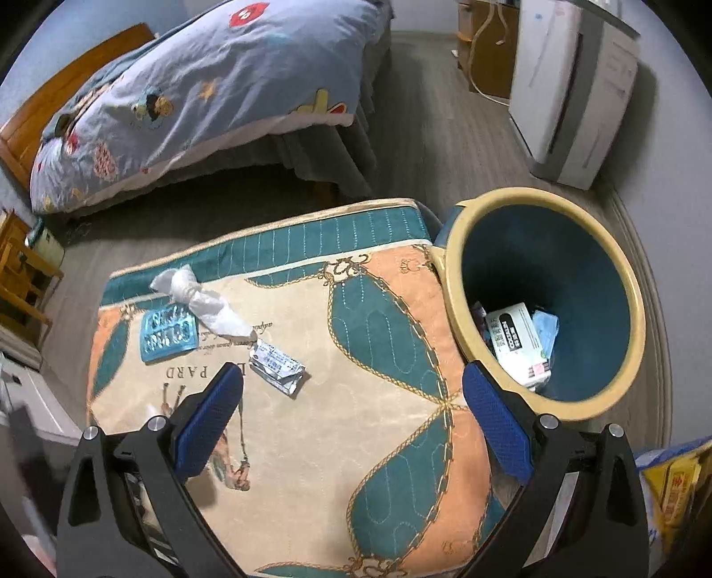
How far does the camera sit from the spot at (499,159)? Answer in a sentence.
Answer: The distance from the camera to the spot at (499,159) is 0.679m.
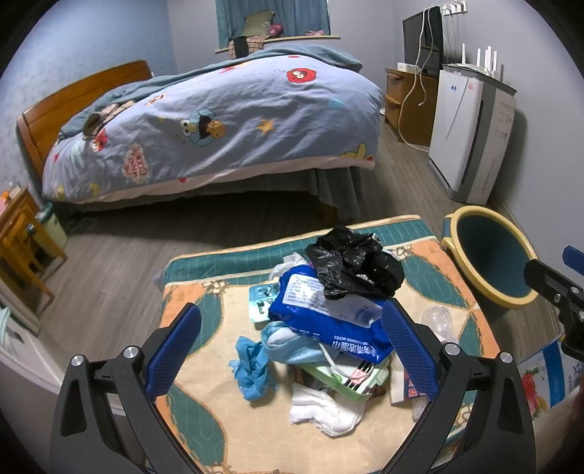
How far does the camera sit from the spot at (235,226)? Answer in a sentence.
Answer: The distance from the camera to the spot at (235,226) is 0.804m.
